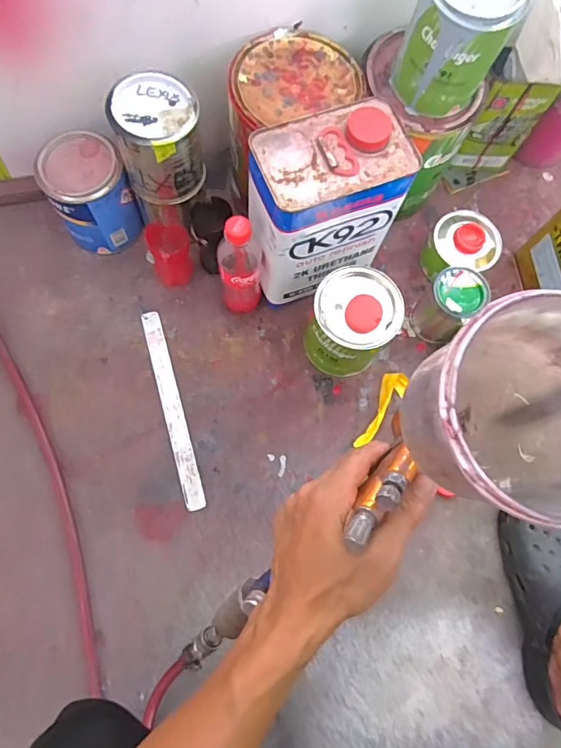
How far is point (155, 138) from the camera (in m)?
0.562
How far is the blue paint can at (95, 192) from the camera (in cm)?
68.9
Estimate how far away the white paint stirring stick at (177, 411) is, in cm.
68.5
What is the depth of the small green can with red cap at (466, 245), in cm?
76.7
